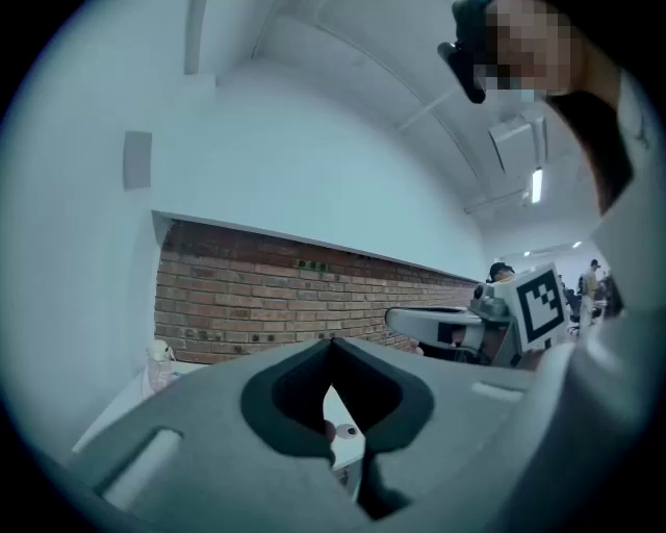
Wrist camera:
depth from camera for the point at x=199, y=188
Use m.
About 0.517 meters
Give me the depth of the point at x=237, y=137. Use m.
About 0.609 meters
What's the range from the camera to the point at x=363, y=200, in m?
About 1.015 meters
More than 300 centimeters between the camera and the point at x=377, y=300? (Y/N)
N
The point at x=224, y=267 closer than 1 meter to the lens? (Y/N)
Y
